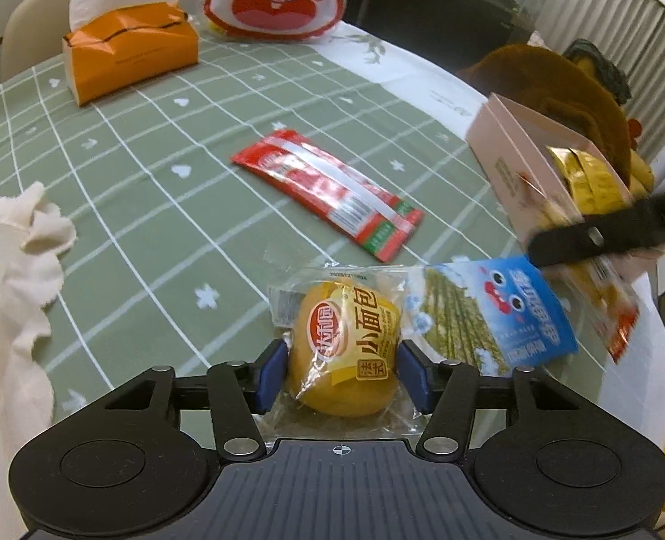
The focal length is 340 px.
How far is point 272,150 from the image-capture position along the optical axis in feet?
0.808

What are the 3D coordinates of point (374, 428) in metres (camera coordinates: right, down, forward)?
(0.019, 0.073, 0.144)

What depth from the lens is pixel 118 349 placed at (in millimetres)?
151

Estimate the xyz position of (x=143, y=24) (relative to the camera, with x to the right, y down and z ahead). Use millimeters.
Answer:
(-205, -262, 248)

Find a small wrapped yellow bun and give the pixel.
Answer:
[346,352]

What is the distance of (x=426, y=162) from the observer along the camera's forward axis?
302 mm

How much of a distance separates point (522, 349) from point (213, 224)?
0.213m

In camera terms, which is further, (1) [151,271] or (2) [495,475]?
(1) [151,271]

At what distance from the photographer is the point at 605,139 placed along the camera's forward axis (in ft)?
1.699

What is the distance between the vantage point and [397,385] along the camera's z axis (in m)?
0.138

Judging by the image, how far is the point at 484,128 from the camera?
1.033 feet

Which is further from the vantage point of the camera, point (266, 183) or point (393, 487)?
point (266, 183)

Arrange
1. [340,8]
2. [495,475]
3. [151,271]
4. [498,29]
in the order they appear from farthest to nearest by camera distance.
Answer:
1. [498,29]
2. [340,8]
3. [151,271]
4. [495,475]

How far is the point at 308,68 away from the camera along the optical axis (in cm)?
36.7

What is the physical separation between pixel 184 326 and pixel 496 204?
0.926 feet

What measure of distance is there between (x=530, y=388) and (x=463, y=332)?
0.361 feet

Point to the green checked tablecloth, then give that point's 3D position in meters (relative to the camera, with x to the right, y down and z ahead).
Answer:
(159,158), at (-0.137, -0.087, 0.232)

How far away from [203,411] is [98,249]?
123 mm

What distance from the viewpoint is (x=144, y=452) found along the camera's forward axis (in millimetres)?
53

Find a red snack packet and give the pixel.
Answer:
(328, 189)
